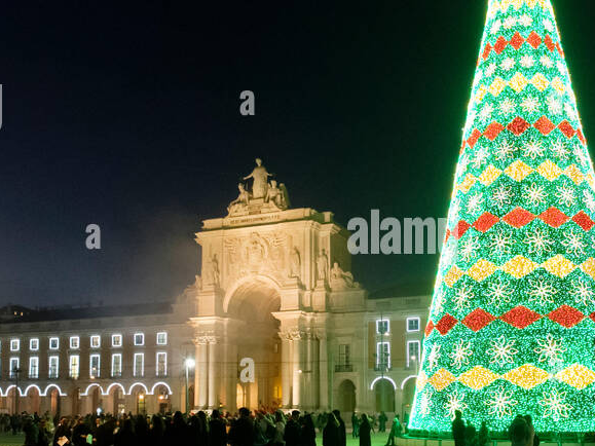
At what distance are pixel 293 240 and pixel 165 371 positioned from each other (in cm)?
1916

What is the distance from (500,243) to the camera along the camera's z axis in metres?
21.2

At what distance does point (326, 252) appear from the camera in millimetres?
61809

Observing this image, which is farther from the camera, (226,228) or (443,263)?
(226,228)

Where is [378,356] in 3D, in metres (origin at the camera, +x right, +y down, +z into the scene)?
(6.07, 9.95, 59.41)

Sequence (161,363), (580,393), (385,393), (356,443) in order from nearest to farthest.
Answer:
(580,393)
(356,443)
(385,393)
(161,363)

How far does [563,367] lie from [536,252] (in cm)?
314

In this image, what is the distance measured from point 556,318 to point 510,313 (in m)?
1.21

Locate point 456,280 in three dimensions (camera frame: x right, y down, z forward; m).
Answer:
(4.44, 1.59, 22.08)

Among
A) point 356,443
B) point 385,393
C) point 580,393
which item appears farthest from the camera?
point 385,393

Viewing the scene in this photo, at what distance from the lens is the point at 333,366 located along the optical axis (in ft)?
198

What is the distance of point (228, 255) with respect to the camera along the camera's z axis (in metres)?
63.9

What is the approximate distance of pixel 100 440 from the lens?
2061 centimetres

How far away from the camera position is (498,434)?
20.9m

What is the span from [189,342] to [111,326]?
35.6 ft

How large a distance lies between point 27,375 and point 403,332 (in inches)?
1562

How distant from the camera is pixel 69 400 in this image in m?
76.5

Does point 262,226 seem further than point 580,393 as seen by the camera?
Yes

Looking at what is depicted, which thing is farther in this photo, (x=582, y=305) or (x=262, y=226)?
(x=262, y=226)

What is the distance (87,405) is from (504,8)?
63.2 m

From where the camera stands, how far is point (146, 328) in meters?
74.2

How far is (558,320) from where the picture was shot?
66.8 ft

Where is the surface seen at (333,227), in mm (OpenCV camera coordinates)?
(2857, 398, 62574)
